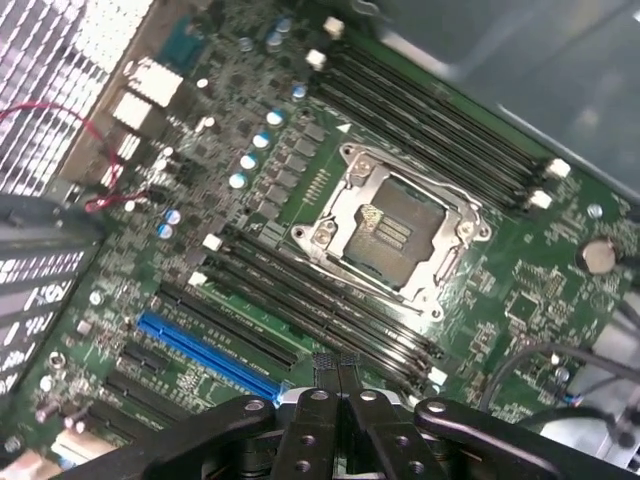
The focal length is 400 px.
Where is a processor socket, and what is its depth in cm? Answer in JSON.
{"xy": [394, 230], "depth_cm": 23.1}
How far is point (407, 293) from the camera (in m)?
0.229
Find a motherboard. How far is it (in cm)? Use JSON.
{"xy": [336, 204], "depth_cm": 22.6}
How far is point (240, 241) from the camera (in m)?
0.228
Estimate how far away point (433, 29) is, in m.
0.200
